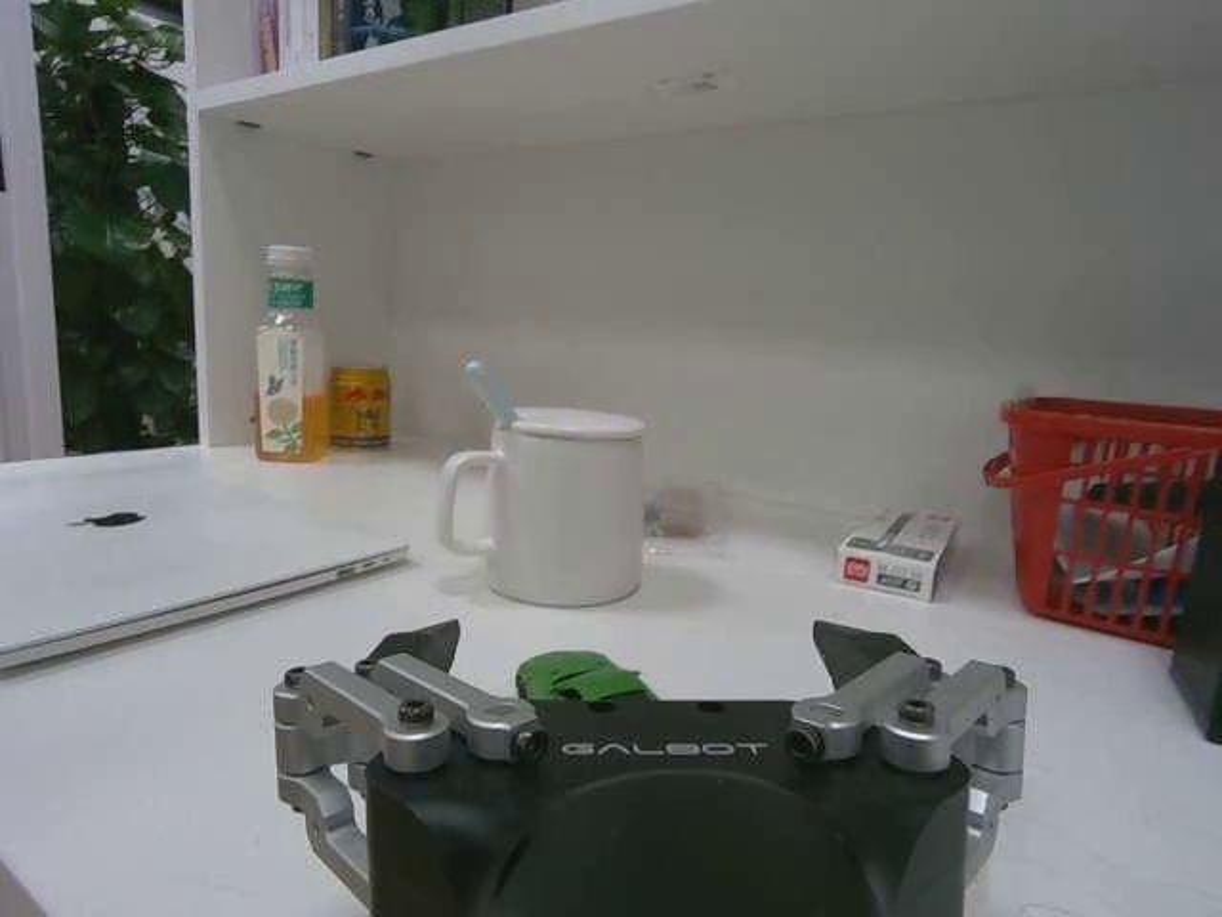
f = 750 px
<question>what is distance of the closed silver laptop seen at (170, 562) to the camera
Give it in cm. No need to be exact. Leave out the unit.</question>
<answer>40</answer>
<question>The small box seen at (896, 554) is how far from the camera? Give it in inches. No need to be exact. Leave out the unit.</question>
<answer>18</answer>
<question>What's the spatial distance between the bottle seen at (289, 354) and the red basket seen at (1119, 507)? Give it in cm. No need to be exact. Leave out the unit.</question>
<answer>65</answer>
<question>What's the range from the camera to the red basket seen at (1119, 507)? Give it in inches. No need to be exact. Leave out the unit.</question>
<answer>15</answer>
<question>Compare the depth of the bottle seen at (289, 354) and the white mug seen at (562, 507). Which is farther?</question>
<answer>bottle</answer>
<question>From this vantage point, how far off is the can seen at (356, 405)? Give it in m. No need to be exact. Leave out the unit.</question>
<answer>0.77</answer>
